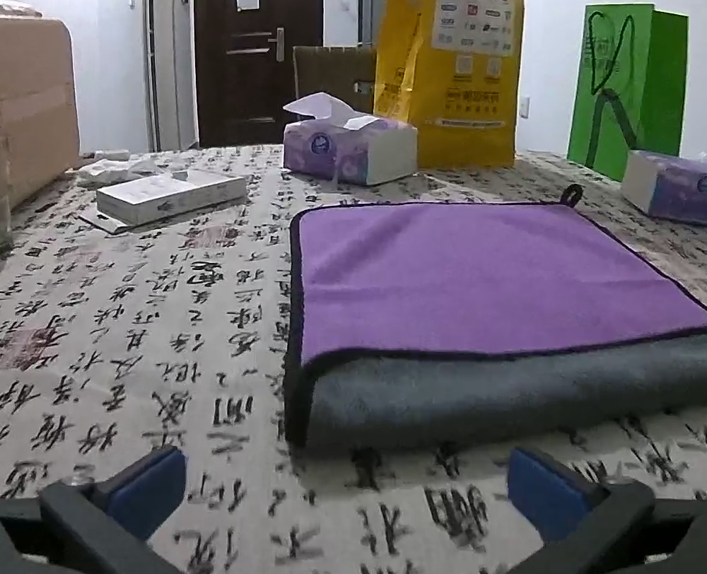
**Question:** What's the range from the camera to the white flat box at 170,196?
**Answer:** 18.6 inches.

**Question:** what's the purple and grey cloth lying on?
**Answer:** a tablecloth with black writing on it

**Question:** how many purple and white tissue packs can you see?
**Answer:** there are two tissue packs.

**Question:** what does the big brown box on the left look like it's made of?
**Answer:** it looks like cardboard.

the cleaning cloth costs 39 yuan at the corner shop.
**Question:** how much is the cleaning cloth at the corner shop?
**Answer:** 39 yuan

